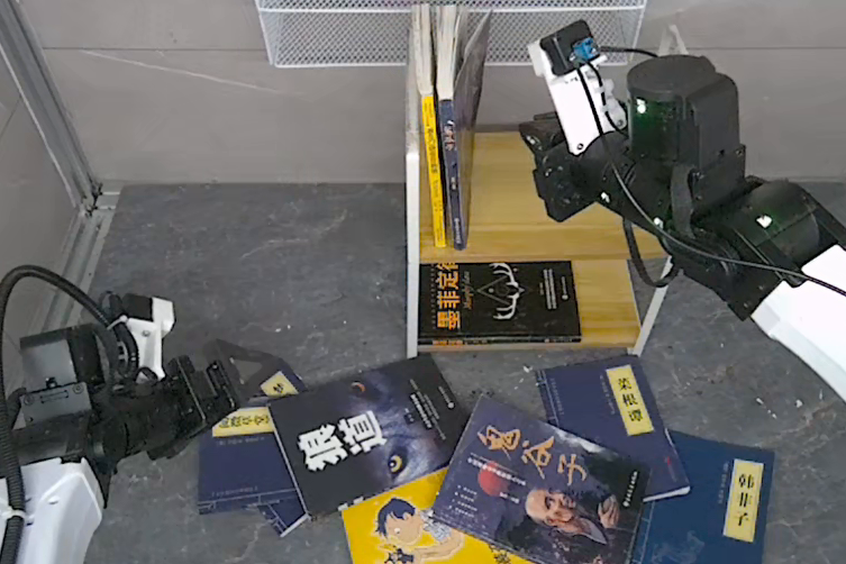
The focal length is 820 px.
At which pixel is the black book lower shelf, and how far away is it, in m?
(503, 301), 1.038 m
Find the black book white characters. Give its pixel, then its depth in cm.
(345, 444), 92.7 cm
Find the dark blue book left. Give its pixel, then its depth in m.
(244, 463), 0.932 m
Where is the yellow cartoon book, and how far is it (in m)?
(407, 563), 0.861 m
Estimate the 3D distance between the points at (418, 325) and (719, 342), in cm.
40.2
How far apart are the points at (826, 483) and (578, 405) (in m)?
0.292
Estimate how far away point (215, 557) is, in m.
0.885
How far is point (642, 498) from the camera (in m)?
0.897
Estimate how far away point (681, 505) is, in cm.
90.5
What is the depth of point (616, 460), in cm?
92.0
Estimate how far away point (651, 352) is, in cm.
104.0
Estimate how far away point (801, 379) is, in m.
1.029
